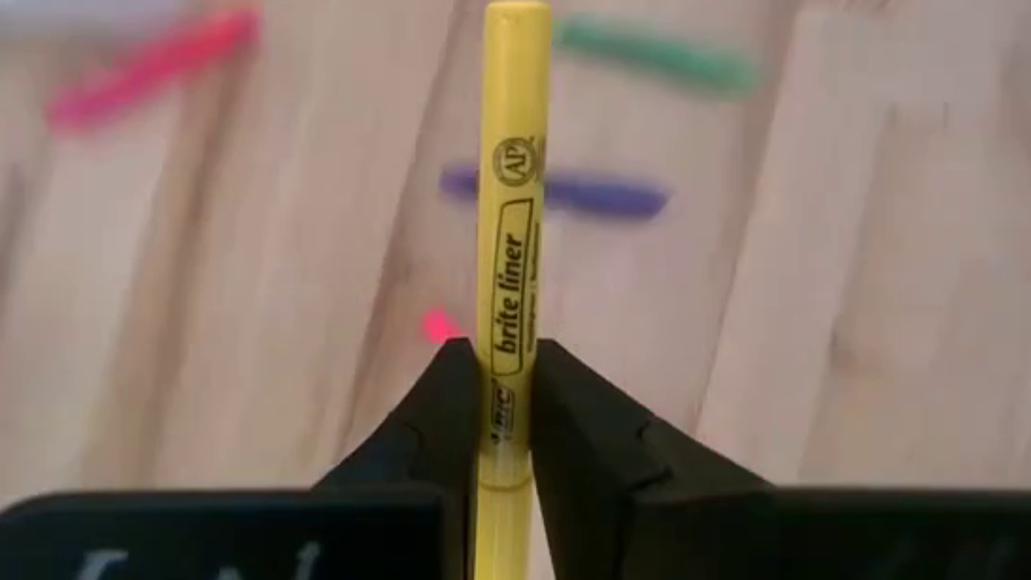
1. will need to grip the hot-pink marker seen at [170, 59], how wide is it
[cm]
Best guess: 1.8 cm.
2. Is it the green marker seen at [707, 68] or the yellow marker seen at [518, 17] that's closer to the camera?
The yellow marker is the nearer one.
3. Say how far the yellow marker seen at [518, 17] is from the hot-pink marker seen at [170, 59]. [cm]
That's roughly 20.1 cm.
